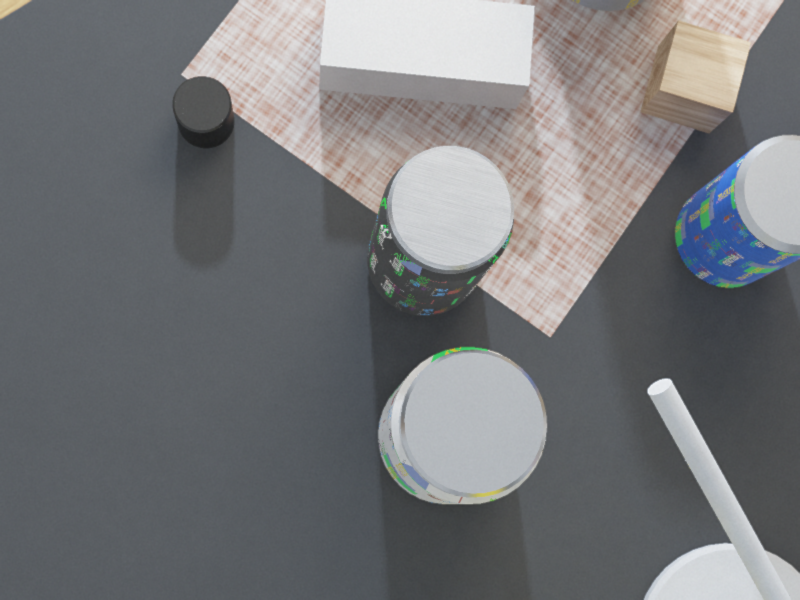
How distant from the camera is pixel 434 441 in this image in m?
0.660

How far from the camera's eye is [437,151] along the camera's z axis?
0.667m

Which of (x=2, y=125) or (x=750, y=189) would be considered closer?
(x=750, y=189)

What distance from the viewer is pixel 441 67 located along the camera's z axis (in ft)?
2.570

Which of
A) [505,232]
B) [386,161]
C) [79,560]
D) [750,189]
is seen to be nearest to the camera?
[505,232]

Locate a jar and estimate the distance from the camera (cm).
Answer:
(439, 229), 66.1 cm

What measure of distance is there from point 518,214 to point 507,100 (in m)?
0.071

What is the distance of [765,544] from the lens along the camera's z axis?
0.803m

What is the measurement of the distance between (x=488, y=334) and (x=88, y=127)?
0.278 m

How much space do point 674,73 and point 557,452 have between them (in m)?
0.241

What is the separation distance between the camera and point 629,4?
32.89 inches

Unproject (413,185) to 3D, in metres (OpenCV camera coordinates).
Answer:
(0.007, -0.058, 0.663)

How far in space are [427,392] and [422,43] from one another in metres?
0.234

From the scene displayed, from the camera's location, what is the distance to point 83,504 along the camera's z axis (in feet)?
2.544

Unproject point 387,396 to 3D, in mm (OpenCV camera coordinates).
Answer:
(-8, 59, 799)

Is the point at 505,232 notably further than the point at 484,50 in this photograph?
No

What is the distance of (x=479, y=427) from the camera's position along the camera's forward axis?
663 mm

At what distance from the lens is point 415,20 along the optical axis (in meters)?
0.786
